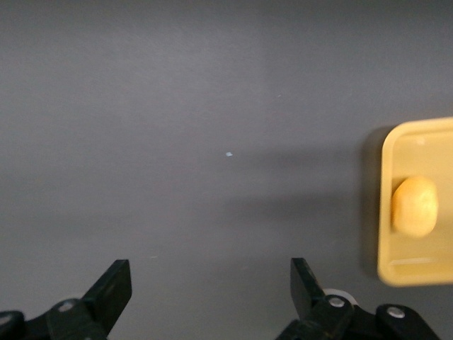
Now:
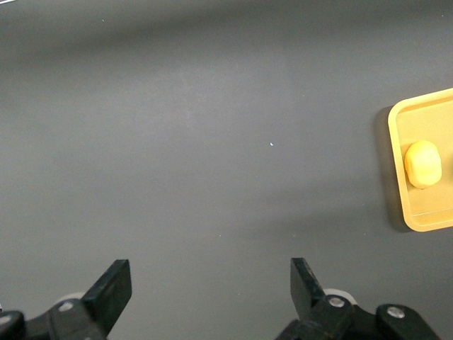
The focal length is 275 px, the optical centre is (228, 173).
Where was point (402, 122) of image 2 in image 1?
[400, 149]
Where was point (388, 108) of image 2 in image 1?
[387, 128]
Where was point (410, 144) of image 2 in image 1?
[405, 179]
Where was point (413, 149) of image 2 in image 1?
[406, 185]
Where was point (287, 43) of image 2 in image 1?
[267, 19]
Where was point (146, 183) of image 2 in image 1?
[62, 181]
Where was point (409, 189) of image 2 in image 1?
[392, 232]
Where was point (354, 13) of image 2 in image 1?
out of view
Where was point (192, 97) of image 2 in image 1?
[130, 76]
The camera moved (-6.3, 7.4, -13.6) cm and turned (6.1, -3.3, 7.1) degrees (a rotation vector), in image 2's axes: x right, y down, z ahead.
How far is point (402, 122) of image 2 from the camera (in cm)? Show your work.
Same point in image 1: (400, 149)
Lens distortion: small
Corrected for the turn = (400, 149) rotated by (-6.1, 3.3, -7.1) degrees = (419, 155)
Parallax in y = 155 - 122 = 33 px
Pixels from centre = 155 - 173 = -18 px
Depth = (focal length × move down - pixels from centre × move ahead) / parallax = (275 × 7.4 - (-18) × (-13.6)) / 33 = (2035 - 244.8) / 33 = 1790.2 / 33 = 54.2 cm
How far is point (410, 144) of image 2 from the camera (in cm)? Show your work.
Same point in image 1: (405, 179)
Lens distortion: small
Corrected for the turn = (405, 179) rotated by (-6.1, 3.3, -7.1) degrees = (430, 185)
Parallax in y = 185 - 144 = 41 px
Pixels from centre = 185 - 173 = 12 px
Depth = (focal length × move down - pixels from centre × move ahead) / parallax = (275 × 7.4 - 12 × (-13.6)) / 41 = (2035 - (-163.2)) / 41 = 2198.2 / 41 = 53.6 cm
